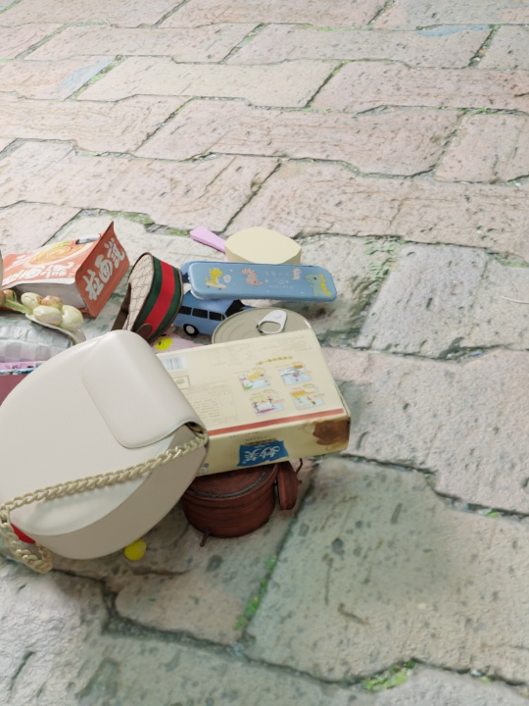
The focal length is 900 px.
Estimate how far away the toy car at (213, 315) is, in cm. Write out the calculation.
Edges: (183, 295), (248, 307)
Actual span ≈ 9.2 cm
Span in pixels = sqrt((248 - 183)^2 + (307 - 295)^2) = 66 px
Distance from the camera = focal length * actual span / span in pixels = 900 * 9.2 / 66 = 125.5 cm
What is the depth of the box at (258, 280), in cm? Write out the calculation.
Edges: (187, 279), (334, 282)
Actual span ≈ 20.4 cm
Span in pixels = sqrt((334 - 187)^2 + (282 - 279)^2) = 147 px
Distance from the camera = focal length * actual span / span in pixels = 900 * 20.4 / 147 = 124.9 cm
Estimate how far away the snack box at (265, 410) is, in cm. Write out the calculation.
Edges: (157, 353), (347, 445)
Actual span ≈ 23.1 cm
Span in pixels = sqrt((347 - 157)^2 + (445 - 353)^2) = 211 px
Distance from the camera = focal length * actual span / span in pixels = 900 * 23.1 / 211 = 98.5 cm
